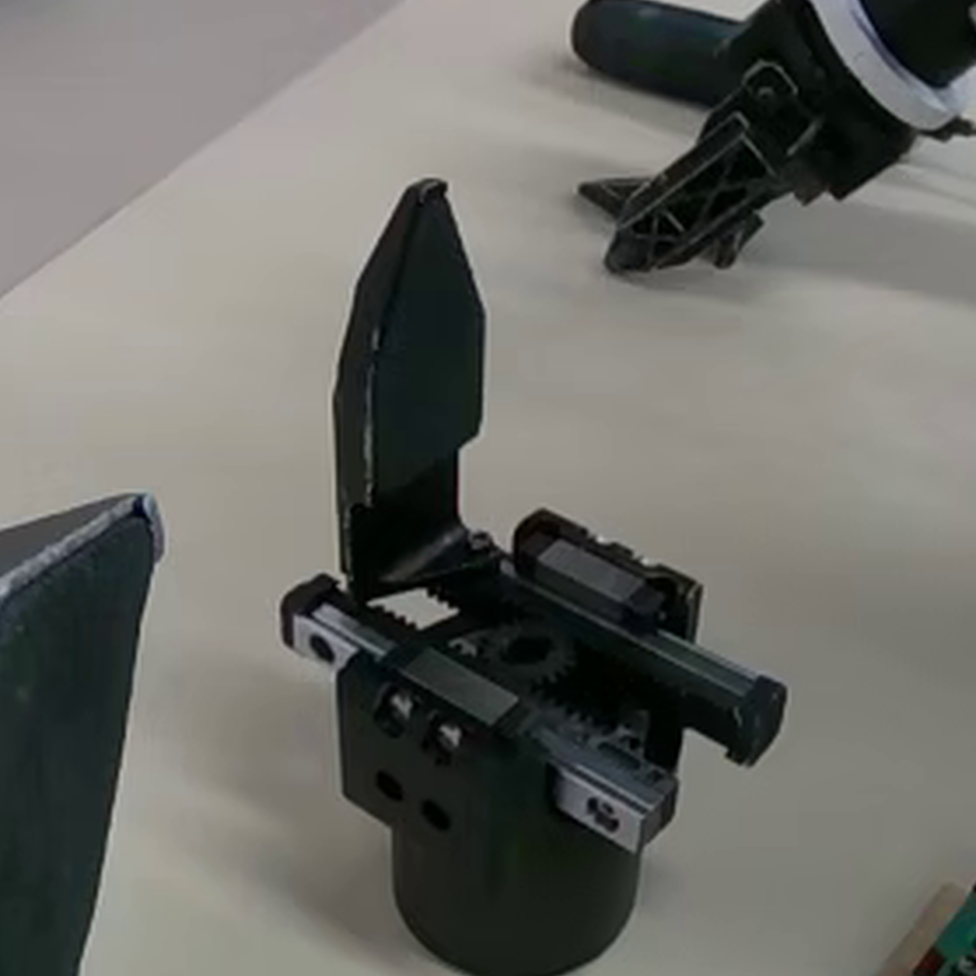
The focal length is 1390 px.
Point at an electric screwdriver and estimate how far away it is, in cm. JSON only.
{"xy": [676, 40], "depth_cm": 59.5}
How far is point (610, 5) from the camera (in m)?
0.622
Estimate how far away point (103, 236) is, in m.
0.492
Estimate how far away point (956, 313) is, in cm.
45.7
